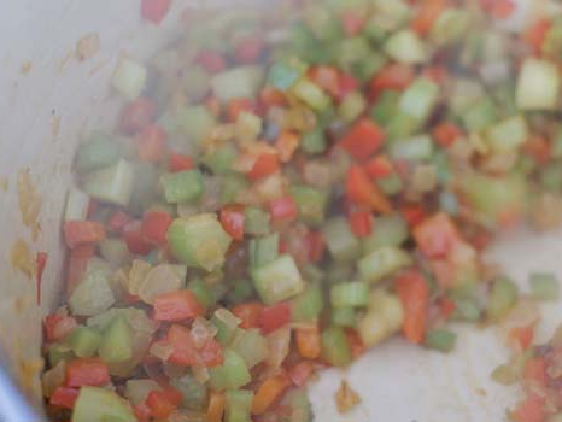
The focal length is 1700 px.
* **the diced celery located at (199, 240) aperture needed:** 11 millimetres
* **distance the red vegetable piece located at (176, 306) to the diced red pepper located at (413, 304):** 54 millimetres
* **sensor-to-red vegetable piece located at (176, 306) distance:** 343 millimetres
